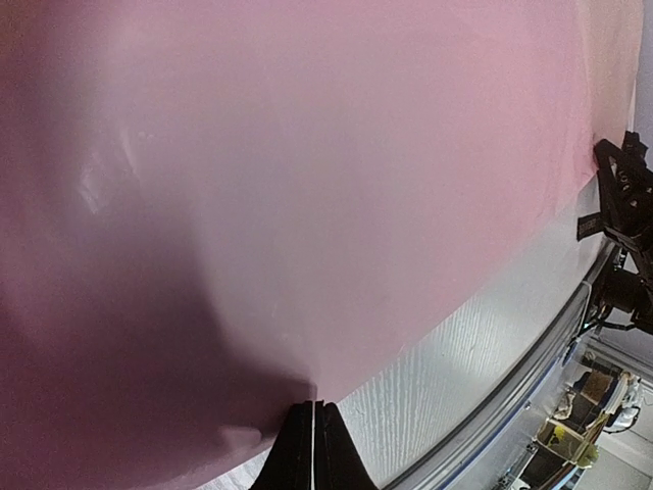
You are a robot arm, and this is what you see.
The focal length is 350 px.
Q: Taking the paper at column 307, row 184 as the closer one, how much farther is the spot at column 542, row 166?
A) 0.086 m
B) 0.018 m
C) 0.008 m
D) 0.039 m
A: A)
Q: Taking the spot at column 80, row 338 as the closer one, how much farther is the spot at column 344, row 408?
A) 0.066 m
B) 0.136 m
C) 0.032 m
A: A)
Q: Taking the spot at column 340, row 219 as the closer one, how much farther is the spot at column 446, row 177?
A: 0.023 m
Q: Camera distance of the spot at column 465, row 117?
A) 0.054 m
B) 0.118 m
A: B)
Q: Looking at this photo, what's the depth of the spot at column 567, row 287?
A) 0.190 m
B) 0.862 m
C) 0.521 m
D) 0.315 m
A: D)
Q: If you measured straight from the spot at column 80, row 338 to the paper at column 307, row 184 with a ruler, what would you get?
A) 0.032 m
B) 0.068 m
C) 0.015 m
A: B)
